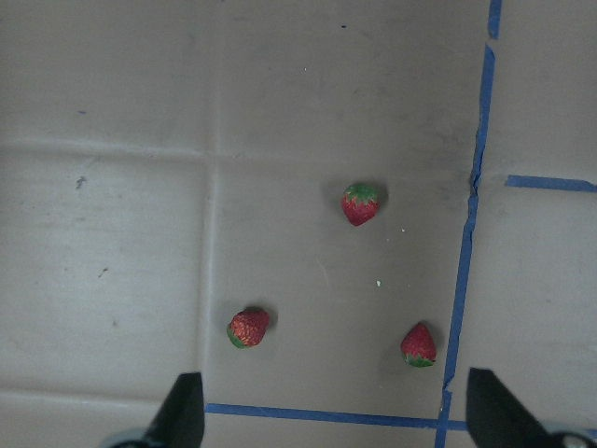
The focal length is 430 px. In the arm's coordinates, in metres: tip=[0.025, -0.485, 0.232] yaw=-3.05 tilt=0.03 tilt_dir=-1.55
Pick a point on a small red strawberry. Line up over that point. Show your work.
Small red strawberry: at (247, 327)
Going straight down, the gripper lands at: (315, 272)
Error right in the picture ≈ -0.059 m
Error up in the picture ≈ -0.041 m
Picture right, in the arm's axes = (cos(yaw), sin(yaw)) = (cos(-3.05), sin(-3.05)) = (-0.996, -0.091)
Picture up, in the arm's axes = (-sin(yaw), cos(yaw)) = (0.091, -0.996)
Move = error right × picture right + error up × picture up = -0.059 × (-0.996, -0.091) + (-0.041) × (0.091, -0.996) = (0.055, 0.046) m
Target = tip + move = (0.025, -0.485) + (0.055, 0.046) = (0.080, -0.439) m
Distance to move = √(0.055² + 0.046²) = 0.072 m
Lined up before the move (within 0.02 m)? 0.072 ≥ 0.02, so no
